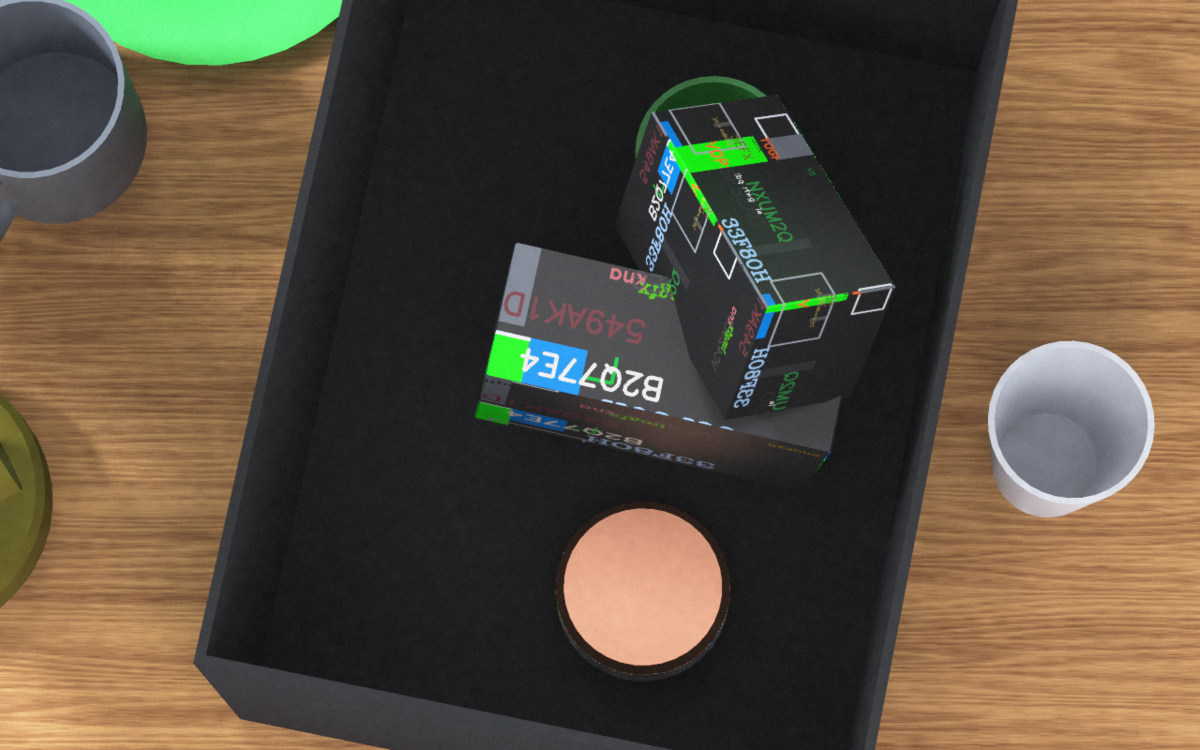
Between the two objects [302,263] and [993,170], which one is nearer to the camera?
[302,263]

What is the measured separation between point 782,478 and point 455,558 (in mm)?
178

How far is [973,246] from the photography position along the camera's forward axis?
2015 millimetres

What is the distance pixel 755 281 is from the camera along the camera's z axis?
1.778 m

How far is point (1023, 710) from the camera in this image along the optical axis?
196.9cm

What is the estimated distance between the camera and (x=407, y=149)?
2.024 m

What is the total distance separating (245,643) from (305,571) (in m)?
0.099

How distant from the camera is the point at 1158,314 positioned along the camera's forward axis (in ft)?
6.588

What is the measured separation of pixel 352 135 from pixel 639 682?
0.305 m

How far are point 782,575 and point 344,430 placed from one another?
0.229 metres

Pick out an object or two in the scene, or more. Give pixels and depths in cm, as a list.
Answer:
- can (642, 591): 194.4 cm

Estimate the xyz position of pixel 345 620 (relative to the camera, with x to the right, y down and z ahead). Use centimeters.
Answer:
(-12.6, 12.1, 197.7)

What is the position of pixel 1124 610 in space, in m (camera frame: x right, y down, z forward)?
(0.259, 0.117, 1.979)

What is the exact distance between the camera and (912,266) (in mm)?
2010

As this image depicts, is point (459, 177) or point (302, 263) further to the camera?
point (459, 177)

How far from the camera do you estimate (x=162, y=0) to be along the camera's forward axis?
6.674 feet

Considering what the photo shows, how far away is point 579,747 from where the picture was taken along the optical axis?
1771 millimetres
